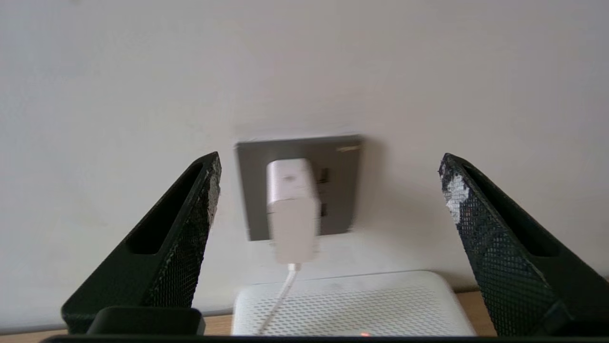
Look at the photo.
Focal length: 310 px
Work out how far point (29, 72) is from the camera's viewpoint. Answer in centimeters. 17.6 centimetres.
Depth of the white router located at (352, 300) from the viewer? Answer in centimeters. 29.6 centimetres.
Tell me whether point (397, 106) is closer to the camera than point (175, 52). No.
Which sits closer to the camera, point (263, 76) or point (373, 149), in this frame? Point (263, 76).
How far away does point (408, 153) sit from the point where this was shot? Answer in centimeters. 23.2 centimetres.
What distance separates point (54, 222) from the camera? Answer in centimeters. 24.2 centimetres.
